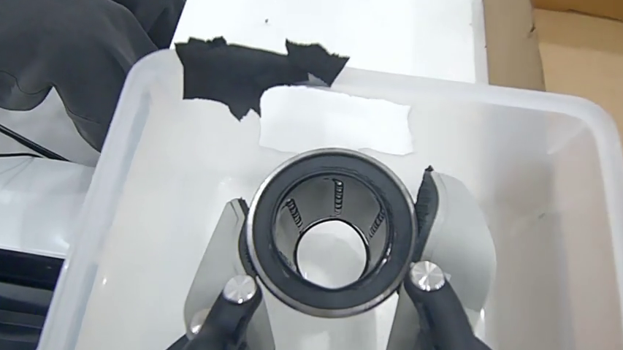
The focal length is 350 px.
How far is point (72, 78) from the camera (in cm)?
37.5
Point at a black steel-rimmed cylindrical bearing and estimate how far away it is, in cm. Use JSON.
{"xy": [274, 212], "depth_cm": 10.6}
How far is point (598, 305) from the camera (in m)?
0.124
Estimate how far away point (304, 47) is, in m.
0.132
